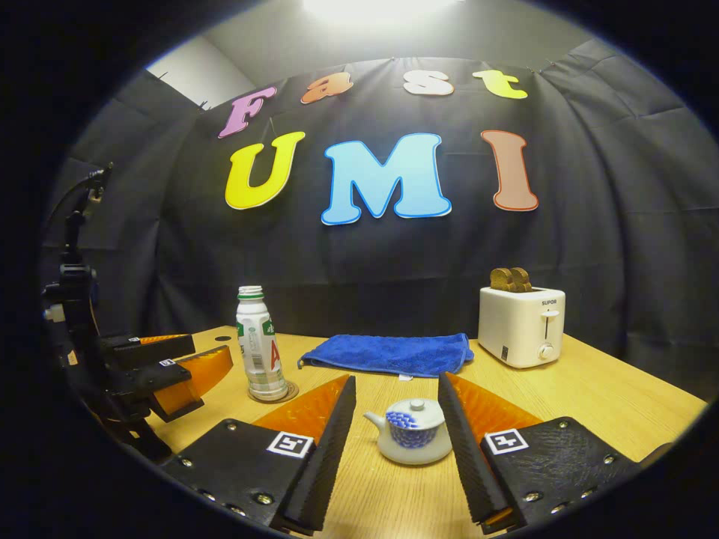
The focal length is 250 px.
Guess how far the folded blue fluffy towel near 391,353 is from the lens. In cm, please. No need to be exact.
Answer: 48 cm.
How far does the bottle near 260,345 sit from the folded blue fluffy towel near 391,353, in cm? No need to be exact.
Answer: 28 cm.
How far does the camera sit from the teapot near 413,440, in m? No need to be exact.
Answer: 0.16 m.
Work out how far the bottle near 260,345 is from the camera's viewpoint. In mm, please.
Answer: 310 mm.
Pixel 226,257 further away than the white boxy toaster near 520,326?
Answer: Yes.
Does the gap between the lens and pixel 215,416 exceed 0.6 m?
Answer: No.
